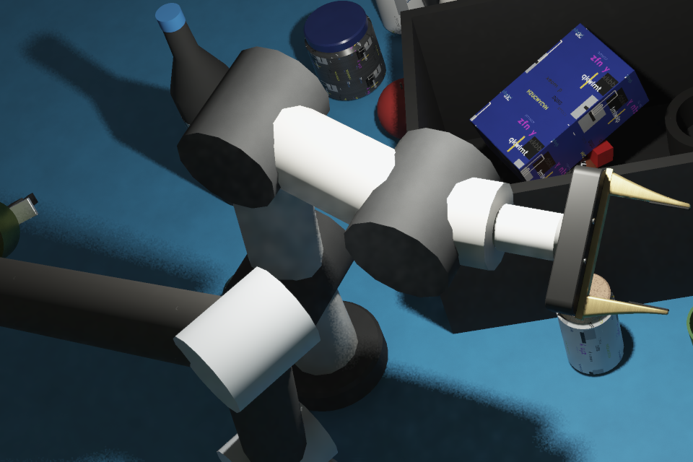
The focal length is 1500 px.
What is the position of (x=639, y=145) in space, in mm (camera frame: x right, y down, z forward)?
(349, -102, 1788)

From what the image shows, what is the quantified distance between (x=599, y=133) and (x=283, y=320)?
23.31 inches

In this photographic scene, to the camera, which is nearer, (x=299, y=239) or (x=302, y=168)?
(x=302, y=168)

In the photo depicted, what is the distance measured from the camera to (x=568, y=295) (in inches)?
48.68

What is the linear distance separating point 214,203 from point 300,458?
0.532m

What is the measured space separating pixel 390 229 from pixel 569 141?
0.449 metres

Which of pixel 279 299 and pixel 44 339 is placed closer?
pixel 279 299

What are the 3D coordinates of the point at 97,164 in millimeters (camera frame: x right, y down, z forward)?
(-332, -88, 2006)

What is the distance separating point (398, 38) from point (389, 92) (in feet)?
0.599

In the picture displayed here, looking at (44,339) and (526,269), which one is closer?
(526,269)

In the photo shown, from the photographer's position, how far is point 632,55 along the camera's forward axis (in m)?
1.757

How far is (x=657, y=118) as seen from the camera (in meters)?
1.807

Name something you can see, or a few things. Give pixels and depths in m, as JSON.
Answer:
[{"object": "box", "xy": [560, 107], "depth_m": 1.636}, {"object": "cube", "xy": [601, 154], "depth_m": 1.669}]

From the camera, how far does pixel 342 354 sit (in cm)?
164.2

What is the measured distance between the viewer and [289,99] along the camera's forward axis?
1.346m

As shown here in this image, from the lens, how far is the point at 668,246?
5.162ft

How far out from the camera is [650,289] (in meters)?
1.629

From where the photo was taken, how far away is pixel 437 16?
170.5 cm
